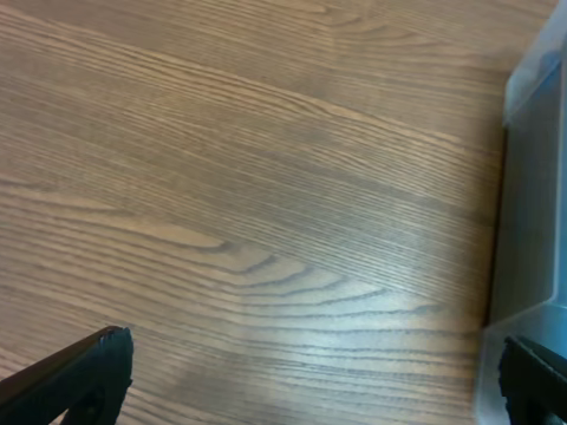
depth to the spot at pixel (65, 224)	0.32 m
the spot at pixel (236, 316) distance from lens	0.30 m
depth of the spot at pixel (520, 133)	0.33 m
